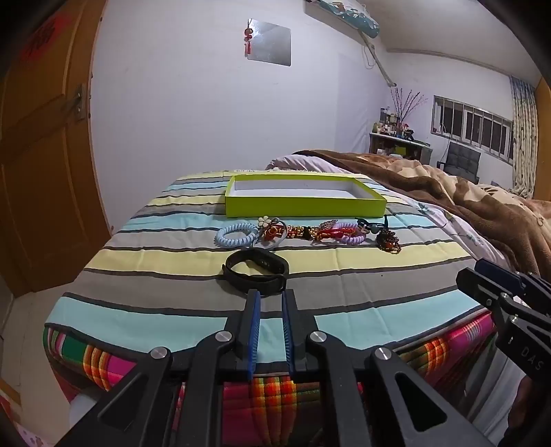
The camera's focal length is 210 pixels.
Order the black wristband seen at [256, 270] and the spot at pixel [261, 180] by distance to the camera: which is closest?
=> The black wristband seen at [256, 270].
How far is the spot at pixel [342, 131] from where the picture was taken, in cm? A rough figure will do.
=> 192cm.
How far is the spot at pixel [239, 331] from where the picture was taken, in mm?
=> 82mm.
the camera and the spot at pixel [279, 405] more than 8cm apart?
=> Yes.
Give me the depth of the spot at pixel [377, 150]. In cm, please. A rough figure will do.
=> 225cm.
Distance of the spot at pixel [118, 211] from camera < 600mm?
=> No.
